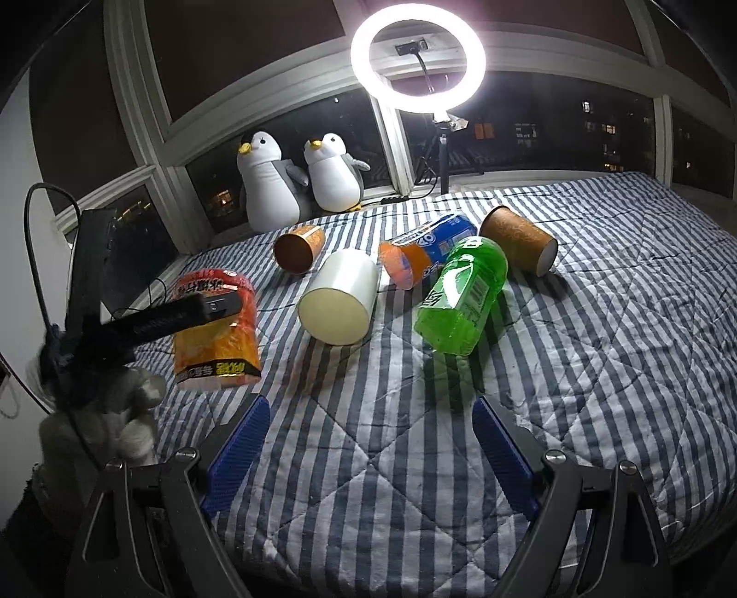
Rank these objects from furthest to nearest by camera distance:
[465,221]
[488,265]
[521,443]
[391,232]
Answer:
[391,232]
[465,221]
[488,265]
[521,443]

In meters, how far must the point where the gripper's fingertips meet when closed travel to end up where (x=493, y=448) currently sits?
0.060

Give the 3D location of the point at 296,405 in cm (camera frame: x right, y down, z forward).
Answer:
(-7.1, 8.4, 26.1)

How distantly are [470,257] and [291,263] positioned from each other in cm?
30.7

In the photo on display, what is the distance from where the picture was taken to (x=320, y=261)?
484 mm

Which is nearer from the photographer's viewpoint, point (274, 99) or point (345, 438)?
point (345, 438)

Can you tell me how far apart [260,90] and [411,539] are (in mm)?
884

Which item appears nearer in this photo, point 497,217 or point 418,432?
point 418,432

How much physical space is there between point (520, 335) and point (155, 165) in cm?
108.5

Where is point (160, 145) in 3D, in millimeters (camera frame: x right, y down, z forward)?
(-689, -569, 609)

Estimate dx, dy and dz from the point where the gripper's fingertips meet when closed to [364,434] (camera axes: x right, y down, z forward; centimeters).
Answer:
(-0.5, 5.9, 9.1)

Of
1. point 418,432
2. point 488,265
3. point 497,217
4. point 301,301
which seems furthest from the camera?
point 497,217

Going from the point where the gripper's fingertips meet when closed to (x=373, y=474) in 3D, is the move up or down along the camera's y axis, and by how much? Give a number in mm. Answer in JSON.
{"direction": "down", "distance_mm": 81}

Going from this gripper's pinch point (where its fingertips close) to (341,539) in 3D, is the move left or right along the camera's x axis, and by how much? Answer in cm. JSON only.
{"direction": "left", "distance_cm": 2.1}

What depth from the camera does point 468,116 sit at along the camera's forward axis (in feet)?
1.852

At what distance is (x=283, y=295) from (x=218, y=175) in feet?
2.127

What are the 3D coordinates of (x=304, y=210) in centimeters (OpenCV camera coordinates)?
(-17.2, -28.3, 69.6)

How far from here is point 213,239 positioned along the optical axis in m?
0.891

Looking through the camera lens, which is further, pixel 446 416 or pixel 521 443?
pixel 446 416

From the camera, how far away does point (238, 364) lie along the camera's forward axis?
20.8cm

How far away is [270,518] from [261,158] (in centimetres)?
72.1

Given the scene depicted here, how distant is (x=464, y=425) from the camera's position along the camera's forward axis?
0.665 feet

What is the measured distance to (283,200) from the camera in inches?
25.77

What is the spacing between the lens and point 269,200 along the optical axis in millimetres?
646

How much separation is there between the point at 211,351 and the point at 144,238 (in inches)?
33.11

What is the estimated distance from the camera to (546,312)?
0.262 metres

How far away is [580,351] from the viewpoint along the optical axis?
21.5 cm
